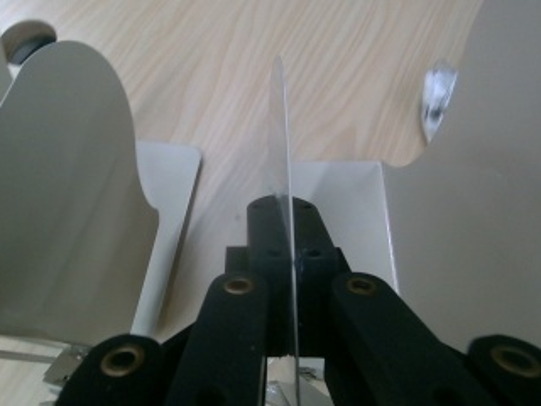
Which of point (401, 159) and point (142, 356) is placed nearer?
point (142, 356)

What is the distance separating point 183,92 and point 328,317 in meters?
0.253

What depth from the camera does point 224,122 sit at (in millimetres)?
280

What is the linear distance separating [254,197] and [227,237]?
0.035 metres

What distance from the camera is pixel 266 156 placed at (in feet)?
0.896

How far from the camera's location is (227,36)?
30.8cm

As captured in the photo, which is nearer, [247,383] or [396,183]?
[247,383]

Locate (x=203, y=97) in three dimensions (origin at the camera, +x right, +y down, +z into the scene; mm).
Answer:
(-53, -84, 287)

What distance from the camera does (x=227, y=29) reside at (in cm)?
31.1

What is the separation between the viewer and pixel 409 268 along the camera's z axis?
9.86 inches

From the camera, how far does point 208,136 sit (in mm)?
276

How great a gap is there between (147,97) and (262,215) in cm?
22.4

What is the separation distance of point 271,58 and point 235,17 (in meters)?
0.053

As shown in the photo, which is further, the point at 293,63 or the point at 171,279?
the point at 293,63

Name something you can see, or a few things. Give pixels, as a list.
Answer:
- rounded plate [56,193]
- thin upright metal sheet [283,153]

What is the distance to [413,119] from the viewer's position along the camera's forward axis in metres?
0.292

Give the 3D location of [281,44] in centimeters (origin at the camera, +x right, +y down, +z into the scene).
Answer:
(0.9, -13.3, 30.8)

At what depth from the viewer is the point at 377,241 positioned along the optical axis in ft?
0.857
